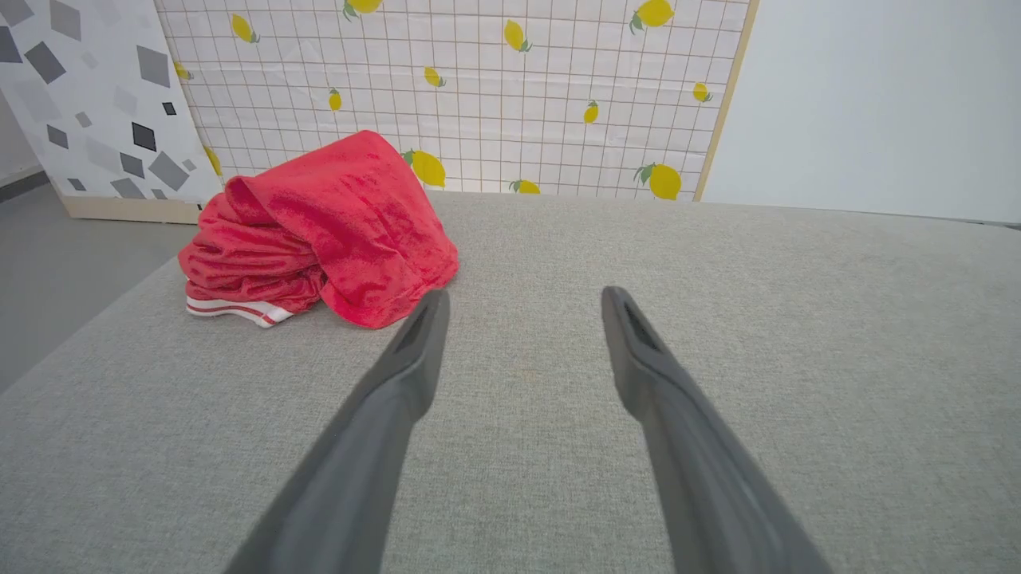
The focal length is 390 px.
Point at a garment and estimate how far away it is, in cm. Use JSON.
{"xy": [320, 228], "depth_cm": 23.9}
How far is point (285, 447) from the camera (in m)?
0.194
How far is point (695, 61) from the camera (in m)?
0.804
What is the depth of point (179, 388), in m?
0.222
